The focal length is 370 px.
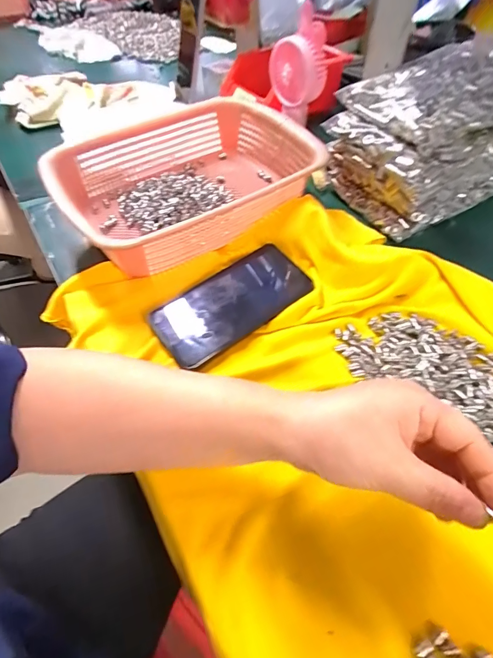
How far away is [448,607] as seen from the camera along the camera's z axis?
0.783 ft

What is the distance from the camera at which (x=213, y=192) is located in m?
0.477

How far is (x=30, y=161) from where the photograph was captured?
0.663m

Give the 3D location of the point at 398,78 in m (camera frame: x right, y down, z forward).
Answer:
(0.169, -0.278, 0.407)

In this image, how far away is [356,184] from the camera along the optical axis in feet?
1.540

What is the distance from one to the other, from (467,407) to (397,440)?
6.37 inches

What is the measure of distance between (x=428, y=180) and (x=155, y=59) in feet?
2.327

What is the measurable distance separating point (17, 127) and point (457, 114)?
2.199 ft

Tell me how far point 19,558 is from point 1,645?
0.782ft

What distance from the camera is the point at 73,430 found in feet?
0.775

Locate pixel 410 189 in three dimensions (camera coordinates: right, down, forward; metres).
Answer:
(0.167, -0.142, 0.373)

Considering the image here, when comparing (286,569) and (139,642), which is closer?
(286,569)

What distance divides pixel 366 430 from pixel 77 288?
0.327 metres

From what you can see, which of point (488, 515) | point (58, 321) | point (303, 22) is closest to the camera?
point (488, 515)

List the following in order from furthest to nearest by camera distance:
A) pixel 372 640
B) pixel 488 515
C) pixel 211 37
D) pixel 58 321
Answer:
1. pixel 211 37
2. pixel 58 321
3. pixel 372 640
4. pixel 488 515

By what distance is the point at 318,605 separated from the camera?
238 millimetres

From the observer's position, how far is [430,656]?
0.220 m

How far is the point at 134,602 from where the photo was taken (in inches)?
15.93

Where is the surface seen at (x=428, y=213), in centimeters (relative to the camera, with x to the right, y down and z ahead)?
(21.3, -13.5, 42.7)

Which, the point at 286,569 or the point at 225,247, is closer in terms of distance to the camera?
the point at 286,569

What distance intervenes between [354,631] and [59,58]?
1.068 metres

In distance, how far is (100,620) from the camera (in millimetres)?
363

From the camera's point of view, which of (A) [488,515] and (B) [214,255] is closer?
(A) [488,515]
